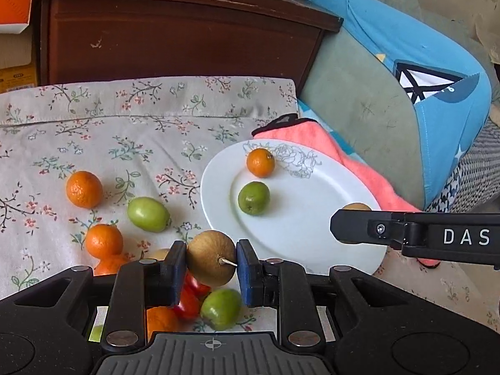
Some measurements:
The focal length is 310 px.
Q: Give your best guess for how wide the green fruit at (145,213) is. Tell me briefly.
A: 37 millimetres, roughly.
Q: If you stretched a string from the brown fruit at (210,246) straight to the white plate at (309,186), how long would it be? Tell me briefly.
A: It comes to 233 millimetres.
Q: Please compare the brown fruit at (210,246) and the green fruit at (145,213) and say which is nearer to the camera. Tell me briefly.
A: The brown fruit is closer.
